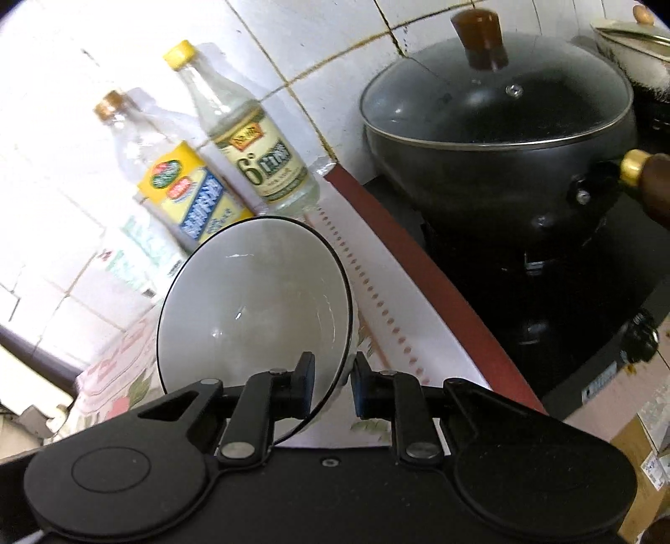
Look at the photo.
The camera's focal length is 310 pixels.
The camera sees the tilted bowl near (251,310) at a depth of 18.5 cm.
The camera sees the surface at (166,315) at a depth of 16.0 cm.
The camera sees the surface at (289,44) at a depth of 27.6 cm.
